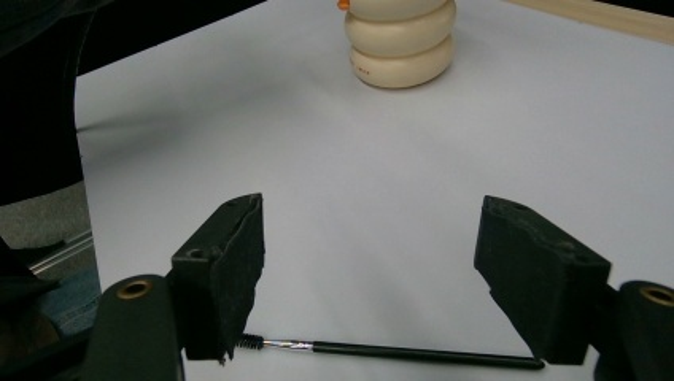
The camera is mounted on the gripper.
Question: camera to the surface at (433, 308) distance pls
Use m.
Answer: The camera is separated from the surface at (433, 308) by 0.192 m.

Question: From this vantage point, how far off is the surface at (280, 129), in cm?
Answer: The surface at (280, 129) sits 32.8 cm from the camera.

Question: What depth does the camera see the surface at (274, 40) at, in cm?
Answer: Along the camera's viewing axis, the surface at (274, 40) is 45.9 cm out.

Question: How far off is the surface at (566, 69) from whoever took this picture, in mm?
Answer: The range from the camera to the surface at (566, 69) is 310 mm.

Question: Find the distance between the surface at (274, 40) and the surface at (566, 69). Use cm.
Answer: Going straight from the surface at (274, 40) to the surface at (566, 69) covers 33.9 cm.

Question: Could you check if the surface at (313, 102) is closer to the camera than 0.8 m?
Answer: yes

